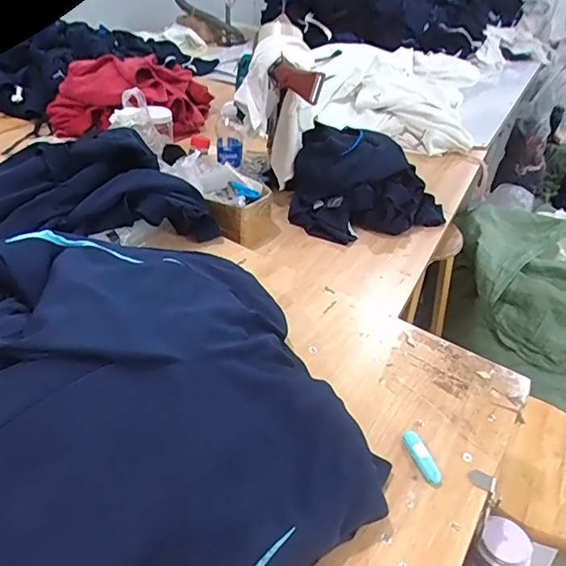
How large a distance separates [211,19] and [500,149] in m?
1.544

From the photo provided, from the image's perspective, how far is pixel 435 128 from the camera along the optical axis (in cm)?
138.4

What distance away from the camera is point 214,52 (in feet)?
6.889

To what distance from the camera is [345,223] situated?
3.399 ft

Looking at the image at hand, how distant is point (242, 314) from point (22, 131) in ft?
3.427

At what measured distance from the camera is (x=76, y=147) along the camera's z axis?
0.805 metres

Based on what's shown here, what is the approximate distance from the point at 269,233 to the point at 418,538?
0.645 metres

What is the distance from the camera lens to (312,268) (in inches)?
35.30

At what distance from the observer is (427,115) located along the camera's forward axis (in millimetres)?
1400

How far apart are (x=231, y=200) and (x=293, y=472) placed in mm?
617

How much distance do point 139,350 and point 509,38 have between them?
94.31 inches

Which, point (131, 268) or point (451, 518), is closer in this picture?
point (451, 518)

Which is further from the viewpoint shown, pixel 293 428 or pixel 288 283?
pixel 288 283

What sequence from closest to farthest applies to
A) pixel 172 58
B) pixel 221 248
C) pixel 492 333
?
1. pixel 221 248
2. pixel 492 333
3. pixel 172 58

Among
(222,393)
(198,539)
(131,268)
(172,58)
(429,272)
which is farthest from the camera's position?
(172,58)

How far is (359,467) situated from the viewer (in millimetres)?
502

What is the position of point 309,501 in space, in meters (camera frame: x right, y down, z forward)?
(0.025, 0.210, 0.465)

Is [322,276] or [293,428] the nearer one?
[293,428]

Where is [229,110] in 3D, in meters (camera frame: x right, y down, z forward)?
(-0.120, -0.384, 1.080)

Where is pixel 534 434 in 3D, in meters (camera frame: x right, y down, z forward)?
(0.445, 0.268, 0.854)

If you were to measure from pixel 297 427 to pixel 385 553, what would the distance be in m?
0.153

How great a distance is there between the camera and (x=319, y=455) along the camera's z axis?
1.620ft

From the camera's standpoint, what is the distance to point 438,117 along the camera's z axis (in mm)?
1372
